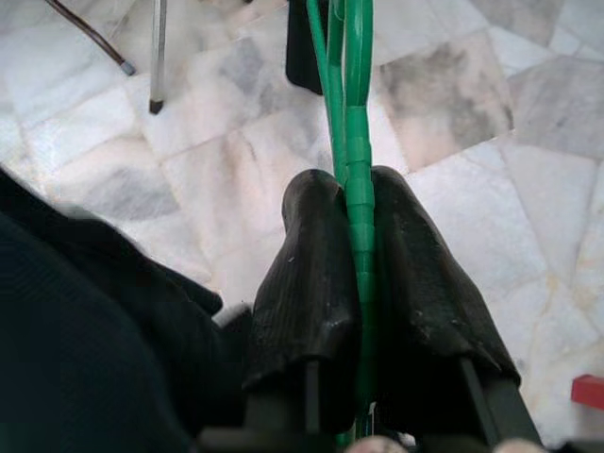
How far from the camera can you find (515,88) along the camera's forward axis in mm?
932

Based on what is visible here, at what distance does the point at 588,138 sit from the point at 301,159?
67.7 centimetres

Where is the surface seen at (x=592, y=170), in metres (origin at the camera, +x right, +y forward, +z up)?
(0.664, 0.849, 0.116)

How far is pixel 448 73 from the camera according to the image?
0.948 m

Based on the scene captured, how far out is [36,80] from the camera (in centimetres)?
93.9

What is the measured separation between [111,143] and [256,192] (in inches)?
14.17

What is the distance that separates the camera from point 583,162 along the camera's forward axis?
0.856 m

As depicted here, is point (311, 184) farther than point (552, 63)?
No

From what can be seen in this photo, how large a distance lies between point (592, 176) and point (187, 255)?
0.903 metres

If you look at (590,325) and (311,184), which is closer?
(311,184)

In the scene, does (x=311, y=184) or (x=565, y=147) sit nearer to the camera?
(x=311, y=184)

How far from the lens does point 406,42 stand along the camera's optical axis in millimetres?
988

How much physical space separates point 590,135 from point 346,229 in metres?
1.077

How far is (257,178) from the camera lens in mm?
832

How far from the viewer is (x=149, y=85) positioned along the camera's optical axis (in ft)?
3.068

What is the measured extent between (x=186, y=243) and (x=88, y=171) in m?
0.293

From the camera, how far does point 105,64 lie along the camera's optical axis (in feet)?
3.148

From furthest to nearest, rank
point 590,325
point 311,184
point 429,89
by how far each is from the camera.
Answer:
point 429,89
point 590,325
point 311,184

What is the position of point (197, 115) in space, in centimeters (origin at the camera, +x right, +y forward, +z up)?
(-24.0, 89.8, 25.1)

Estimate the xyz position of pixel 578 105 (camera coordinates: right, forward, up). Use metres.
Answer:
(0.683, 0.915, 0.283)

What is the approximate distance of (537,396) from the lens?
665 mm

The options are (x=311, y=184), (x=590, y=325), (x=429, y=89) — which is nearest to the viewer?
(x=311, y=184)

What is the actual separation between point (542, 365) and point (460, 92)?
628mm
